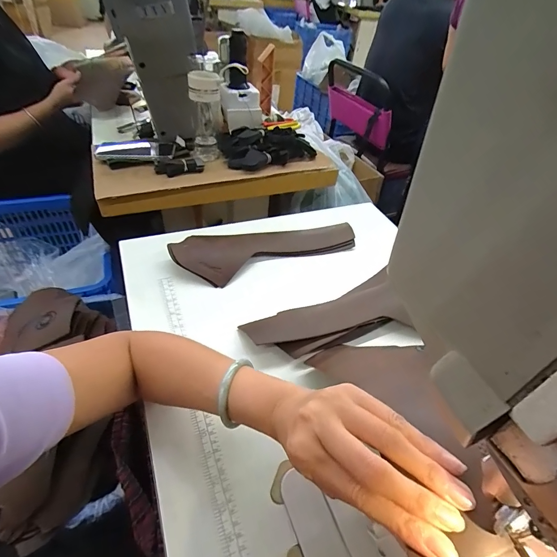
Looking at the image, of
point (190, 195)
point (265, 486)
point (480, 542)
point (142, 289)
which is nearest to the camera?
point (480, 542)

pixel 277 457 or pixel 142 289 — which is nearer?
pixel 277 457

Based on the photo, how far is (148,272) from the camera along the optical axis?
1.786 ft

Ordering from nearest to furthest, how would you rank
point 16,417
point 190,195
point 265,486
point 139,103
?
point 16,417 < point 265,486 < point 190,195 < point 139,103

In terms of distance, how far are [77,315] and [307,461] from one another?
1.743 feet

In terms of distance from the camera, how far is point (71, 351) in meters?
0.323

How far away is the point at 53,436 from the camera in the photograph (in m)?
0.265

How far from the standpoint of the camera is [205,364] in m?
0.326

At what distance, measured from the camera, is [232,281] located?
538 mm

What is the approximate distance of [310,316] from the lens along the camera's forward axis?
51.4 centimetres

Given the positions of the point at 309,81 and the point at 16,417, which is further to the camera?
the point at 309,81

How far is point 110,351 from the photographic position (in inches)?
13.49

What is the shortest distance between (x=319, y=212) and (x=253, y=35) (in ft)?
6.995

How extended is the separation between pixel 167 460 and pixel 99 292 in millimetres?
496

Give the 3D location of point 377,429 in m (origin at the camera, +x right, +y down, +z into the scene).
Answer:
(0.056, 0.086, 0.192)

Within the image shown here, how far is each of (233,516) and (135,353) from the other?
18.4cm

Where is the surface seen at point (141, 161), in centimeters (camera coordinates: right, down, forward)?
(-29.2, -24.8, 71.8)

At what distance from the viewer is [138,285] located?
53.7cm

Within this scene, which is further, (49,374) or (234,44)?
(234,44)

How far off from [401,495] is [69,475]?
464 millimetres

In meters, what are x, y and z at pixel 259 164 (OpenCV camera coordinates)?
(-0.041, -0.253, 0.751)

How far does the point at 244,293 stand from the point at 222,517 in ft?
1.023

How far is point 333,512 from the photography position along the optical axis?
1.062 ft
